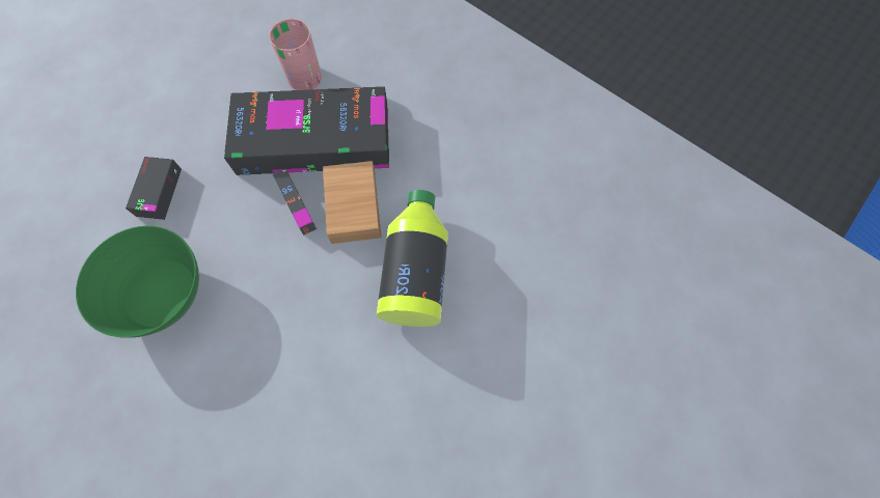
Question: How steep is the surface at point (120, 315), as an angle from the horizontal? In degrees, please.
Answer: 58

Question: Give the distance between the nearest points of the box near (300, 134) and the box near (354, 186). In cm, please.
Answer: 0.5

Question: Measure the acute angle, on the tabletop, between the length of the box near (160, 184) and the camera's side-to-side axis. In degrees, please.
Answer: 84

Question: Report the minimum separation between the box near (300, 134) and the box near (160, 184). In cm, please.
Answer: 6.6

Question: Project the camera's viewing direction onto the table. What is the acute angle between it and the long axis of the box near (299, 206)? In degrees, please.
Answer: 30

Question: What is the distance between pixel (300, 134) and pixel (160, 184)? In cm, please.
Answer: 16.7

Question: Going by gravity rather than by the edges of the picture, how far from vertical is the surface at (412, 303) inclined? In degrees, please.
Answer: 81

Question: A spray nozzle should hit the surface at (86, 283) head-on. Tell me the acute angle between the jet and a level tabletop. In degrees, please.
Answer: 14

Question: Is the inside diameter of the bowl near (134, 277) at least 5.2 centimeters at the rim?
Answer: yes

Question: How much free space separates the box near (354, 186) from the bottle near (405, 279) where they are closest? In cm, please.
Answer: 1.1

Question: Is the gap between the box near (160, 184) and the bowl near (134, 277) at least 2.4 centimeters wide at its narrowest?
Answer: yes

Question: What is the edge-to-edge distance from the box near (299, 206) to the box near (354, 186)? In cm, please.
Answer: 1.5

